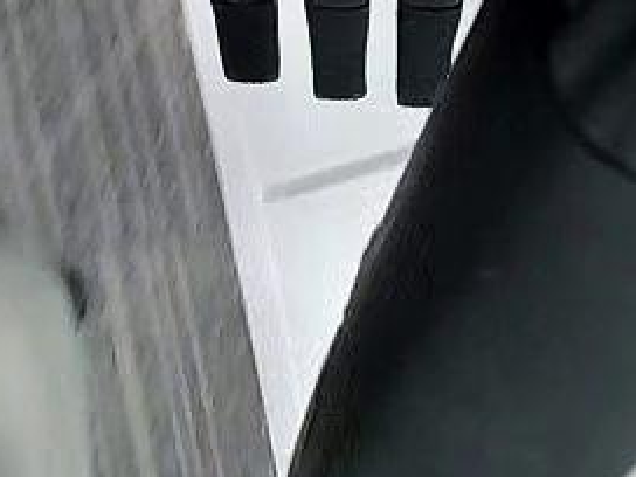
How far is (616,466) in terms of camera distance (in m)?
0.07

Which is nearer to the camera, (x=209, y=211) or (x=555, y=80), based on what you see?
(x=555, y=80)

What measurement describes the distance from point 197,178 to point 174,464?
23.7 cm

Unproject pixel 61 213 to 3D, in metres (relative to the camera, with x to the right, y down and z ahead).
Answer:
(-0.204, -0.023, 0.588)

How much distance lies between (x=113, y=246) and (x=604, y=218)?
0.58 meters

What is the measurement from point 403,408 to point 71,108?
0.58 meters

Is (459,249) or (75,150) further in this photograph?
(75,150)

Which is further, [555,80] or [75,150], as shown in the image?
[75,150]

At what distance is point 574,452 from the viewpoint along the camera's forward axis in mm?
66

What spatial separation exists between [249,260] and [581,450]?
575 millimetres

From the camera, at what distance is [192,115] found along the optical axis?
0.63 metres

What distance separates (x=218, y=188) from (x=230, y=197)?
14 mm

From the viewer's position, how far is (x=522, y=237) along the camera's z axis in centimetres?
5.2

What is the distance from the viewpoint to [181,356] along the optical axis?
621 millimetres

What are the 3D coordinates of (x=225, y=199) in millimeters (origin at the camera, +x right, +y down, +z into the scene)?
(-81, -37, 640)

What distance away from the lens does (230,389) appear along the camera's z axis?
2.087 feet

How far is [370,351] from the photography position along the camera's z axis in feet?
0.23

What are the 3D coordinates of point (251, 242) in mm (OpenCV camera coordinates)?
(-57, 1, 627)

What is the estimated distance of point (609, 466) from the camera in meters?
0.07

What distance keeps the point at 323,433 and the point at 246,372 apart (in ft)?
1.88

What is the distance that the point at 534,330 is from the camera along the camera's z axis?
0.06 metres
